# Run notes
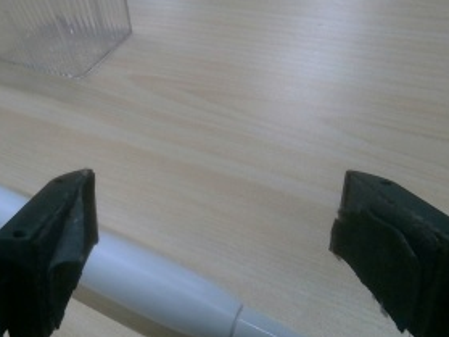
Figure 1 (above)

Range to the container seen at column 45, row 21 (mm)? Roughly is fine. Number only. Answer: 227
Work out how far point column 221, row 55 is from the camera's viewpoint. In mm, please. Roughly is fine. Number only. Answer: 276
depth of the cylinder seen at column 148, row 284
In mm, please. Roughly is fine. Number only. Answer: 141
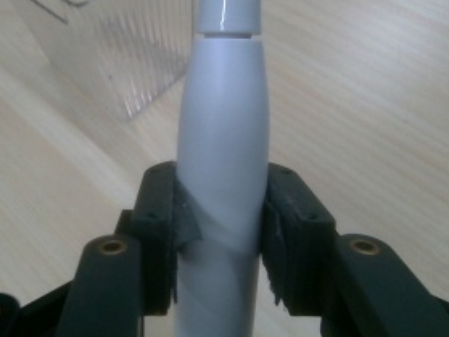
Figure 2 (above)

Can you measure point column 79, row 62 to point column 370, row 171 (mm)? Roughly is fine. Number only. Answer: 206
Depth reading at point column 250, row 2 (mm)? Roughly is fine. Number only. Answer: 82
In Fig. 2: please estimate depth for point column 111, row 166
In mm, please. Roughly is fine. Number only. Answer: 240
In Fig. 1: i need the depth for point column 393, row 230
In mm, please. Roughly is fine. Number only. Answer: 79
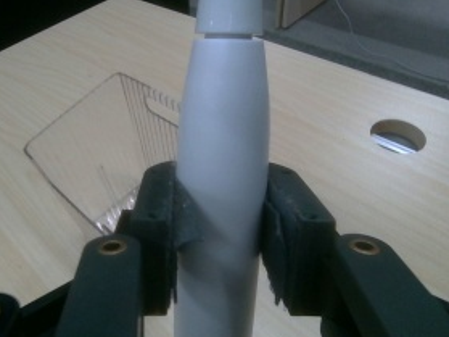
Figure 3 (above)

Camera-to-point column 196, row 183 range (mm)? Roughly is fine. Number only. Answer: 86
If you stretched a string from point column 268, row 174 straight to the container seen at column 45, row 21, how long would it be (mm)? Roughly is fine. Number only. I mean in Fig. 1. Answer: 182
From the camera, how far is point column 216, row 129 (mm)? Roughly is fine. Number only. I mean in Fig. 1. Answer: 224
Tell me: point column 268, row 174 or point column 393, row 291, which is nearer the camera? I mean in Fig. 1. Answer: point column 393, row 291
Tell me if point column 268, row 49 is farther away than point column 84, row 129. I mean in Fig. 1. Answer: Yes.
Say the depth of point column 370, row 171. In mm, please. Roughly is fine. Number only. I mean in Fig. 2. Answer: 244
